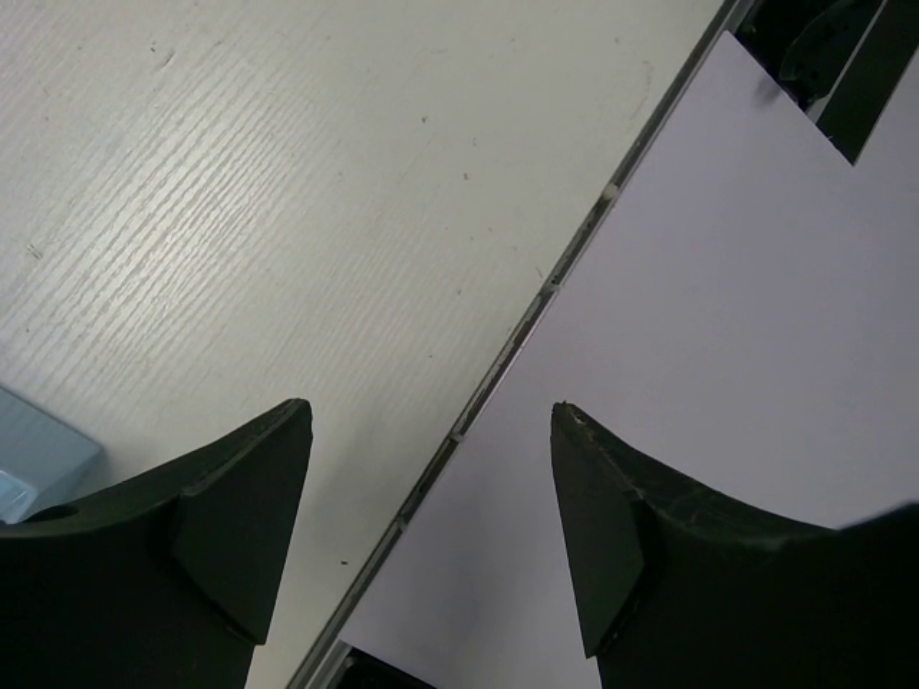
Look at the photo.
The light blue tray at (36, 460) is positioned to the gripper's left.
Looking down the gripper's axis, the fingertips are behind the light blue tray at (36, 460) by 1.3 centimeters.
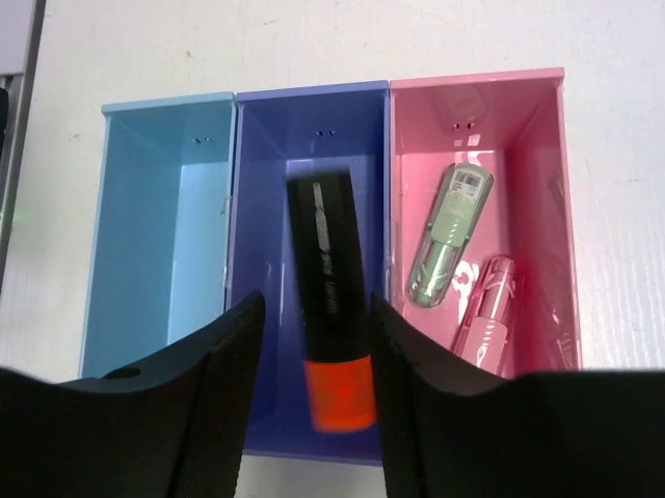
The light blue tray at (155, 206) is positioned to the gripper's left.
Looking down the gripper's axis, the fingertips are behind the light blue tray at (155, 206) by 10.0 centimeters.
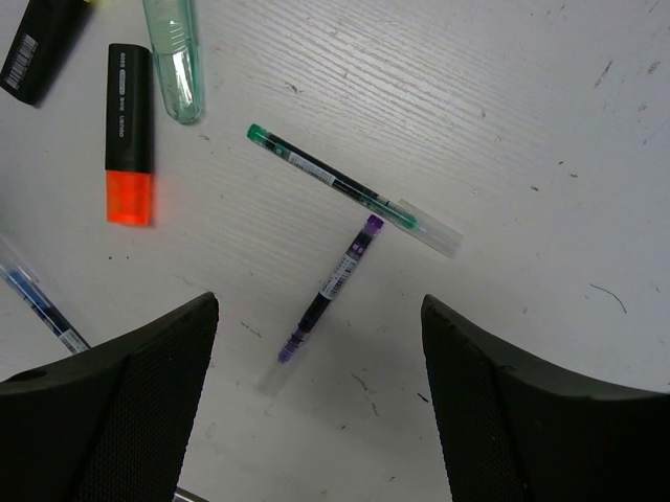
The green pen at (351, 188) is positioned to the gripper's right.
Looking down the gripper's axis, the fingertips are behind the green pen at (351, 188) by 10.2 centimeters.
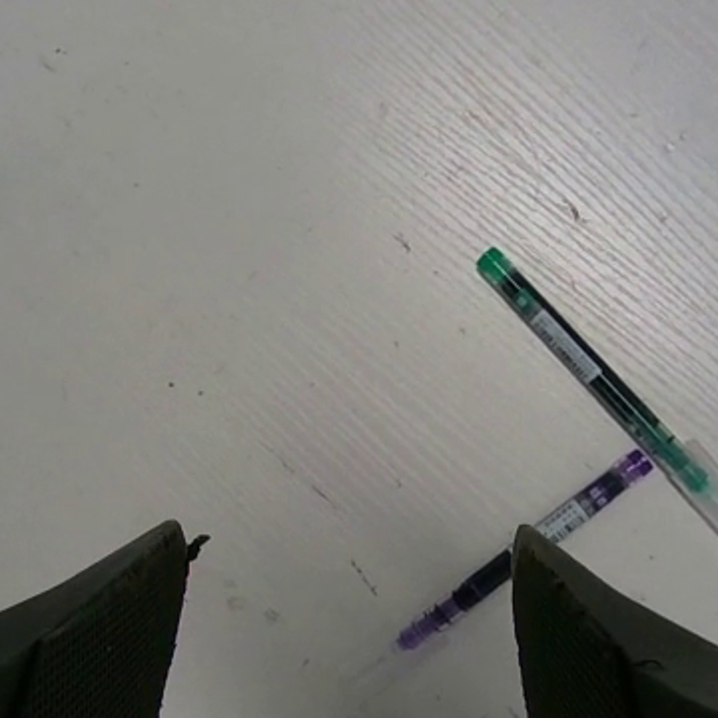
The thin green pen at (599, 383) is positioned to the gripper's right.
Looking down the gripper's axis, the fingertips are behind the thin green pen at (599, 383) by 11.1 centimeters.
